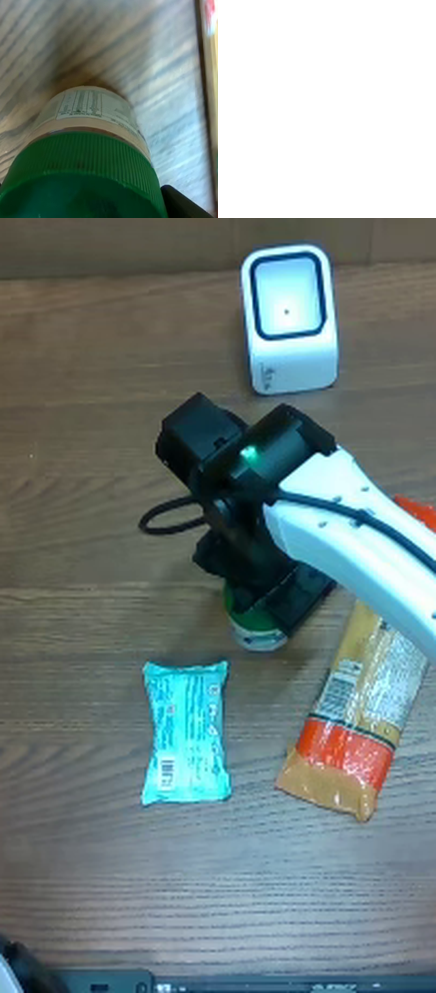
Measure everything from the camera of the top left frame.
How far from the camera would you say the bottle @ (87, 130) is?
8.7 centimeters
Is pixel (191, 12) less than 30 centimeters away from where the picture was taken?
yes
Any idea how far the bottle @ (87, 130) is from pixel (14, 54)?
8.0 centimeters
Estimate depth: pixel (212, 129).
15.1 centimeters
Estimate the camera's range to pixel (1, 120).
15.0 centimeters
Which one is closer to the lens, pixel (193, 98) or pixel (42, 26), in this image?
pixel (42, 26)
